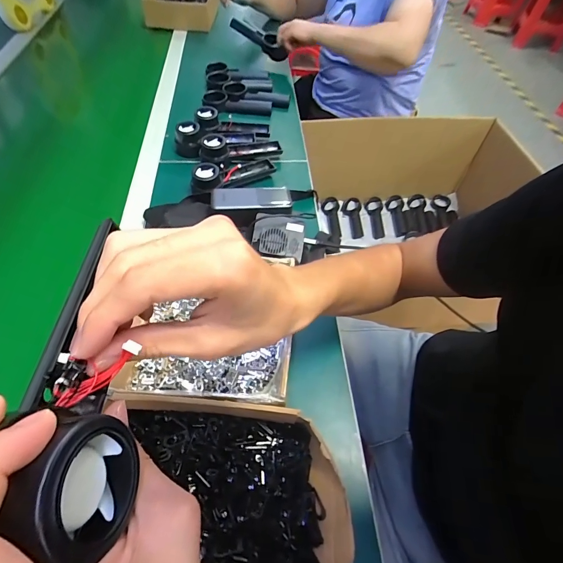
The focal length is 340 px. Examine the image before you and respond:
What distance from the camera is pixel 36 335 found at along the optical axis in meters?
2.209

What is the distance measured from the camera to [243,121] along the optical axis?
76.2 cm

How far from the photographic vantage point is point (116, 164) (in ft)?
5.740

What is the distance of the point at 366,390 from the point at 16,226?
2.097 meters

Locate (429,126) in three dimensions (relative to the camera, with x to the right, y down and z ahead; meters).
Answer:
(0.472, -0.495, 1.077)

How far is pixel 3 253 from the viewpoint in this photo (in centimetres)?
190.3

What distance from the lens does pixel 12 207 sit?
5.772ft

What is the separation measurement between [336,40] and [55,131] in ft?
4.372

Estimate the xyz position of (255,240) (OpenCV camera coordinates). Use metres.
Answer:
(-0.040, -0.061, 0.508)

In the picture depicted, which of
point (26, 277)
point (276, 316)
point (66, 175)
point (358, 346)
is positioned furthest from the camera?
point (26, 277)

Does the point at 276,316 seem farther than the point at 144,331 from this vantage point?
Yes

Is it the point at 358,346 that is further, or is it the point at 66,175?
the point at 66,175

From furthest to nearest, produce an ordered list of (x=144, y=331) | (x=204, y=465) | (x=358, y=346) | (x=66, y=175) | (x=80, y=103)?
(x=66, y=175)
(x=80, y=103)
(x=358, y=346)
(x=204, y=465)
(x=144, y=331)

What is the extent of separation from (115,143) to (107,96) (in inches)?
9.99

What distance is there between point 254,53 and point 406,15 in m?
0.432

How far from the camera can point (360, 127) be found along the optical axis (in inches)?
38.43

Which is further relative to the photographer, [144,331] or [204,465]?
[204,465]

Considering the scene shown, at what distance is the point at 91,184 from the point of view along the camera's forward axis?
179.7cm

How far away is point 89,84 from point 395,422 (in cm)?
161.7

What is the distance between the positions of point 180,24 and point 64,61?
50.0 centimetres

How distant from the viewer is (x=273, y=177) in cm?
67.7

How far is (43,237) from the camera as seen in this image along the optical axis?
1.963 metres

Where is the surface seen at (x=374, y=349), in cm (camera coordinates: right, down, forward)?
(17.6, 12.8, 63.6)
